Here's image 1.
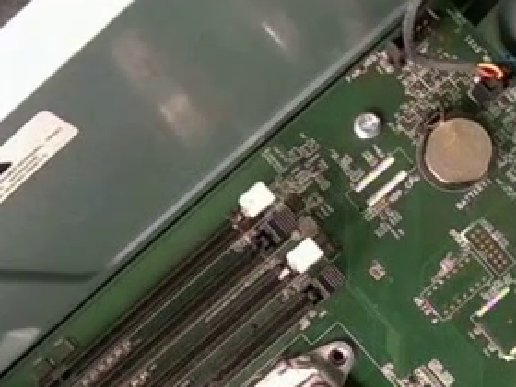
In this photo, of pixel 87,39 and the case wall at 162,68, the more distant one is the case wall at 162,68.
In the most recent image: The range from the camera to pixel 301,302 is 214 millimeters.
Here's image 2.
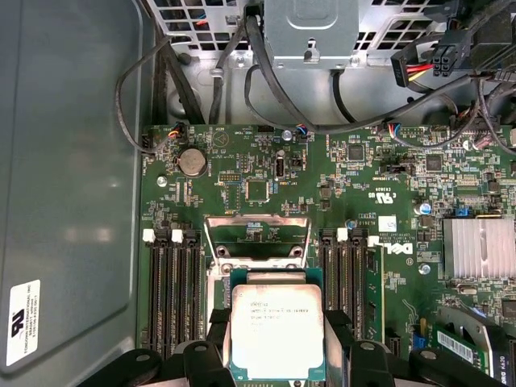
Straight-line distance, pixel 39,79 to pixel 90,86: 41 millimeters.
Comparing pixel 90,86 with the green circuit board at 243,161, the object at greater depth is the green circuit board at 243,161.
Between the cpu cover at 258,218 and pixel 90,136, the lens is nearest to pixel 90,136.
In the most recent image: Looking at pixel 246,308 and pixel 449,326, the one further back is pixel 449,326.
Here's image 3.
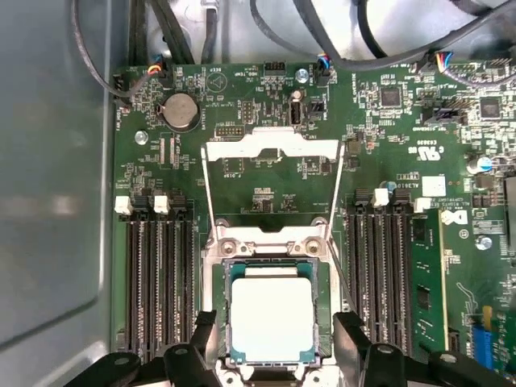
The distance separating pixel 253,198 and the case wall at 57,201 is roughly 97 millimeters.
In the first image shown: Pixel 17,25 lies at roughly 76 millimeters from the camera.
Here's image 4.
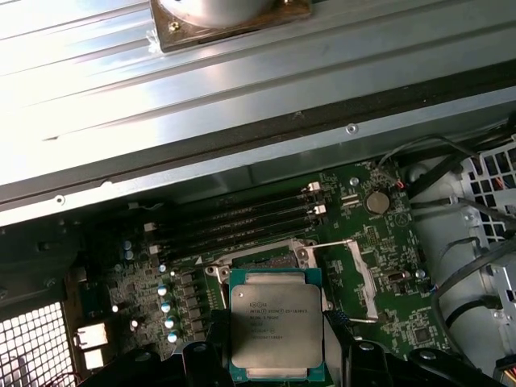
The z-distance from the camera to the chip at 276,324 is 148 millimeters.
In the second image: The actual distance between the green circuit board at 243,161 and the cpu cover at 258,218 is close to 45 millimeters.
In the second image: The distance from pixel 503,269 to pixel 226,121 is 230 millimeters.
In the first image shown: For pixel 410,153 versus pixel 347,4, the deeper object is pixel 410,153.
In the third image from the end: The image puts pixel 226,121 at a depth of 261 millimeters.
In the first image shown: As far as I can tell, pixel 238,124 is 197 millimeters from the camera.
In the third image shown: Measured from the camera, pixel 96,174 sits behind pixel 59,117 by 32 millimeters.
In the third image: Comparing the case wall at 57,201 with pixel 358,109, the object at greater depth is pixel 358,109.
